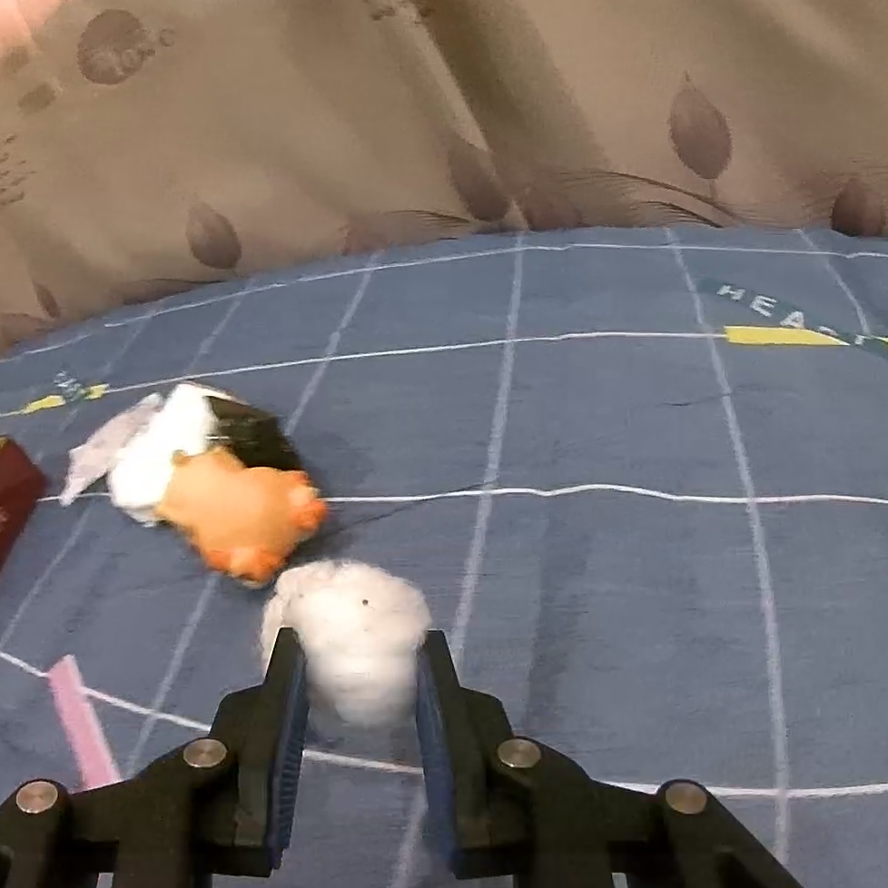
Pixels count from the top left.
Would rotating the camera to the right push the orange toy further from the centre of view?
yes
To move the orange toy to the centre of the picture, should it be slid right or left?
right
